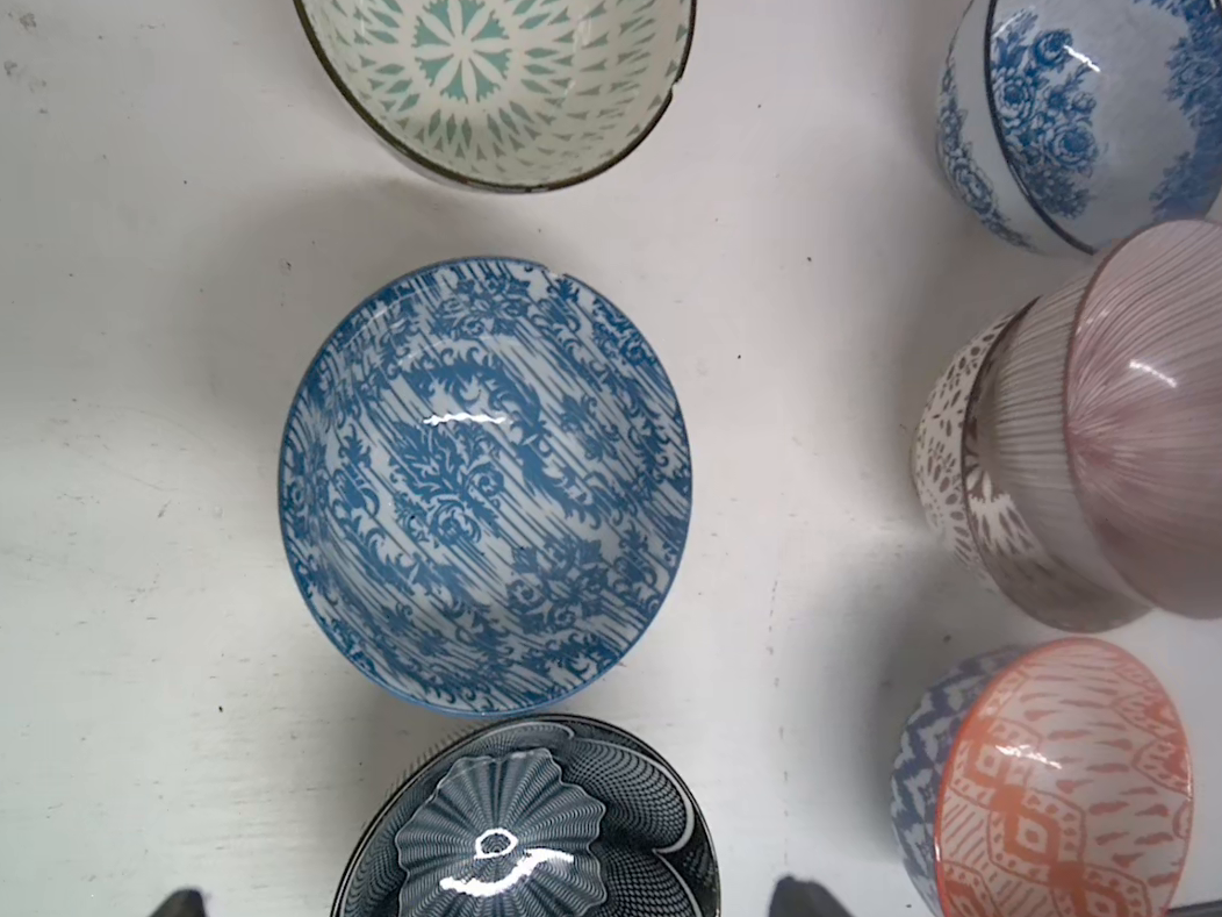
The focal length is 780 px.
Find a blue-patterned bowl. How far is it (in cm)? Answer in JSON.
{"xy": [482, 472], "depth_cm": 26.3}
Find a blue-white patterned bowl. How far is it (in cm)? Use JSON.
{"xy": [1086, 108], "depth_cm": 32.0}
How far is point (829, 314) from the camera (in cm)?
30.9
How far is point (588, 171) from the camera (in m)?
0.217
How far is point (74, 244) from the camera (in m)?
0.237
